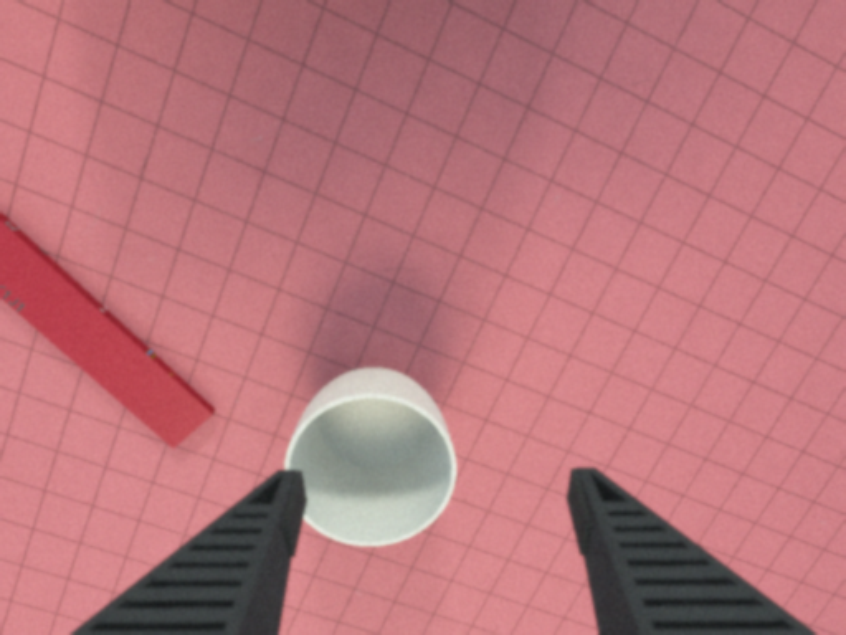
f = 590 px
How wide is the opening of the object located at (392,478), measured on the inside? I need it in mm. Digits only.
48
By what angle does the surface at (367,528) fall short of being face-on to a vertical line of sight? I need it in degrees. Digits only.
89
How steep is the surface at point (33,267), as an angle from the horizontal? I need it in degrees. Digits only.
1
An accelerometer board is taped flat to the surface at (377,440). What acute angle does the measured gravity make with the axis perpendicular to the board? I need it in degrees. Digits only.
0
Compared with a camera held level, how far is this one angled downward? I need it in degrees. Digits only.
73
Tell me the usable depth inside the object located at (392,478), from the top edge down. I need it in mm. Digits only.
34
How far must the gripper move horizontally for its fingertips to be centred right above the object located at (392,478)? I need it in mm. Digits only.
25
